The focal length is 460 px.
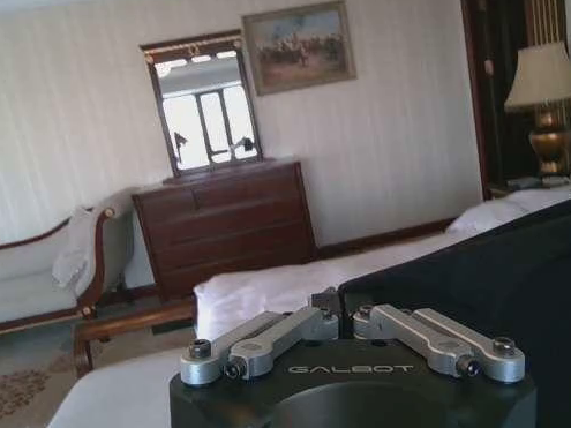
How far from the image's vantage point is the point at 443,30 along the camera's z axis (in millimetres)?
3520

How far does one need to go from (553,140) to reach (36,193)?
3491mm

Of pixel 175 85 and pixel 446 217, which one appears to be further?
pixel 446 217

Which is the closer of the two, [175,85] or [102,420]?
[102,420]

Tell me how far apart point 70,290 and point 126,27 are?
73.95 inches

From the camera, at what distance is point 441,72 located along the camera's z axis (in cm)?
358.2

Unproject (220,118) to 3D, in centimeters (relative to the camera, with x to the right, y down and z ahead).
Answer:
(-48.7, -72.8, 345.9)

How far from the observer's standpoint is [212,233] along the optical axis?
315.7 centimetres

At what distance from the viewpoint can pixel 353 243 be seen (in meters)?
3.760

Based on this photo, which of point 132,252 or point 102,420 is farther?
point 132,252

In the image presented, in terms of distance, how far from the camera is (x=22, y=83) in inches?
130.41

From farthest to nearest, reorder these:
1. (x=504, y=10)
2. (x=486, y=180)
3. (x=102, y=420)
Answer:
(x=486, y=180), (x=504, y=10), (x=102, y=420)

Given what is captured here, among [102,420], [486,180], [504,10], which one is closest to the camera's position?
[102,420]

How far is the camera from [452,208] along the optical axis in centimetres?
380.3

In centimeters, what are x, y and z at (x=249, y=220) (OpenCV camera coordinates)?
(-24.3, 4.6, 316.3)

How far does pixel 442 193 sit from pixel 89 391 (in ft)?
10.106

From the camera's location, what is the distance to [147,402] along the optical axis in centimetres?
137.9

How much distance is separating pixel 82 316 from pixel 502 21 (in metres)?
3.617

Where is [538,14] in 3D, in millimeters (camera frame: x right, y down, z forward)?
(1520, -1202, 2592)

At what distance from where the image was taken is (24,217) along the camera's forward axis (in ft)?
11.461

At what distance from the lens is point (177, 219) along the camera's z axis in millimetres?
3125

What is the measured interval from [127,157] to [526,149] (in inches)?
122.17

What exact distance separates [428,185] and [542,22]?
1522mm
